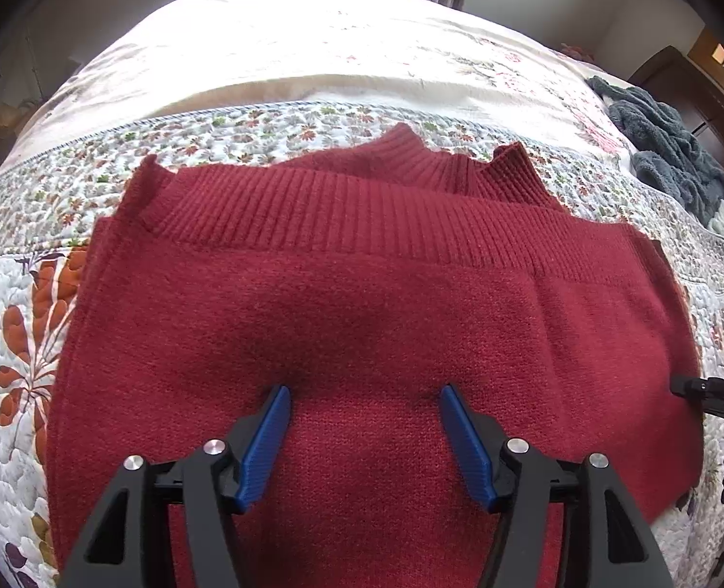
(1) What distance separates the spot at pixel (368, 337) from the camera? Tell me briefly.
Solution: 12.1 cm or so.
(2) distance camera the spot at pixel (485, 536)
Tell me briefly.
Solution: Around 8.4 cm.
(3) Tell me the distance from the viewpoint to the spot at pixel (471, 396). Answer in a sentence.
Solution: Its depth is about 11.3 cm.
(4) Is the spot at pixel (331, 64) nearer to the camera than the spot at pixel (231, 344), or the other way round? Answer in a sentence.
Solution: The spot at pixel (231, 344) is closer to the camera.
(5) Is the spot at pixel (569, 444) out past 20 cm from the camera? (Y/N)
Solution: N
